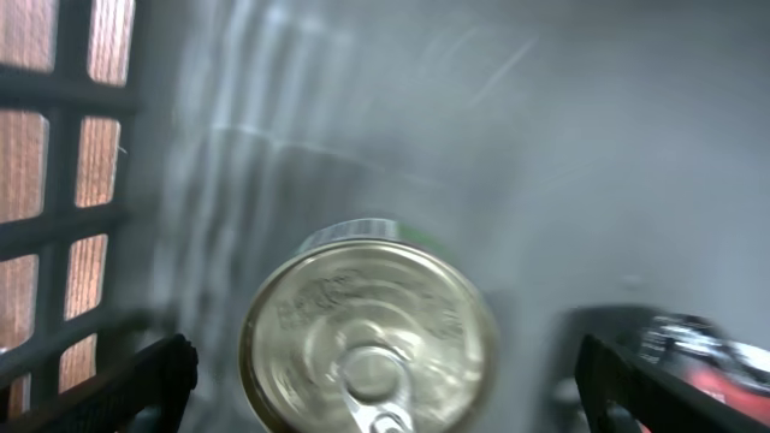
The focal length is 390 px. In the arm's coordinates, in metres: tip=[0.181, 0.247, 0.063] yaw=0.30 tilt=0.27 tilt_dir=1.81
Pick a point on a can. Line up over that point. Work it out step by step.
Can: at (367, 301)
Where the gripper would land: (381, 309)
Gap right in the image ≈ -0.004 m
Gap up in the image ≈ 0.003 m
Image right, in the arm's axes = (cos(yaw), sin(yaw)) = (cos(0.30), sin(0.30)) = (0.955, 0.296)
Image up, in the arm's axes = (-sin(yaw), cos(yaw)) = (-0.296, 0.955)
Move = gap right · image right + gap up · image up = -0.004 · (0.955, 0.296) + 0.003 · (-0.296, 0.955) = (-0.005, 0.002) m
Target = tip + move = (0.181, 0.247) + (-0.005, 0.002) = (0.176, 0.249) m
Length of the move = √((-0.005)² + 0.002²) = 0.005 m
Lined up to begin with (within 0.02 m)? 0.005 < 0.02, so yes
